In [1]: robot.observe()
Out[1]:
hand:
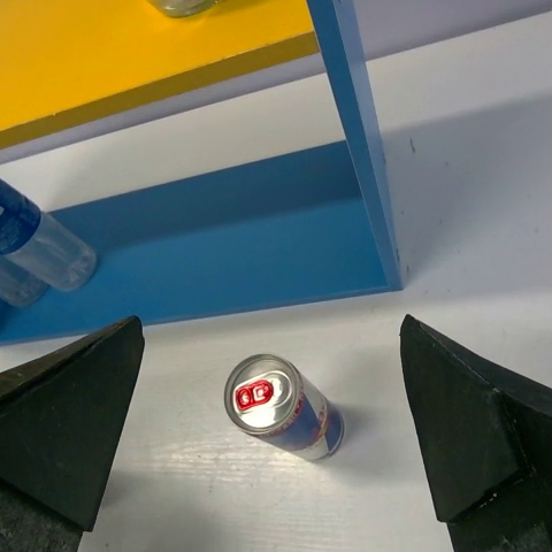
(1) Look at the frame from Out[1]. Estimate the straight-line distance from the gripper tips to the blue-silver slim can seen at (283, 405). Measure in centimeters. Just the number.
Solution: 14.1
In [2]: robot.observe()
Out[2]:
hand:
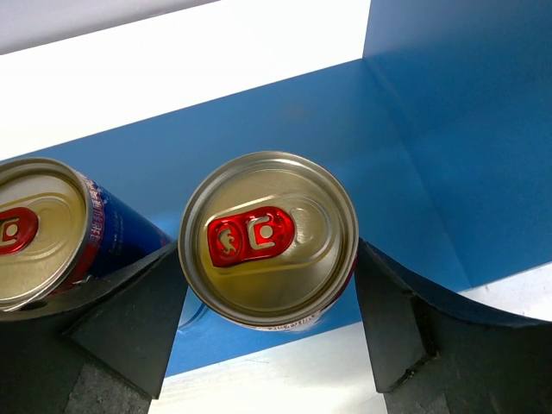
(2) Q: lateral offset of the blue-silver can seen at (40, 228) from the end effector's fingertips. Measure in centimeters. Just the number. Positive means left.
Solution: +6.6
